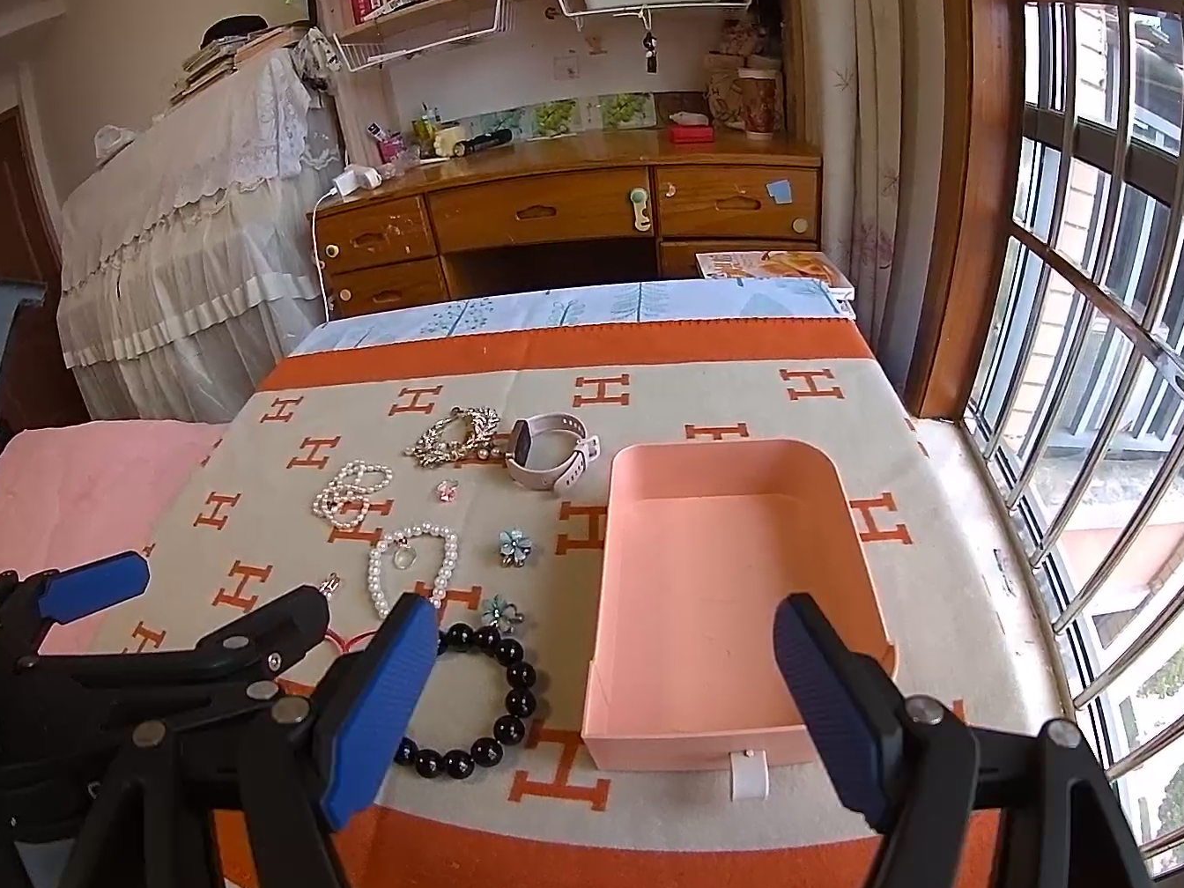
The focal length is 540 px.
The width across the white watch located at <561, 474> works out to 64 millimetres.
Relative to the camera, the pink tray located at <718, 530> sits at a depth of 319 millimetres.
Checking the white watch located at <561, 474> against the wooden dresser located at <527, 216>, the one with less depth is the white watch.
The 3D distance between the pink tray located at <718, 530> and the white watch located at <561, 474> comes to 110 millimetres.
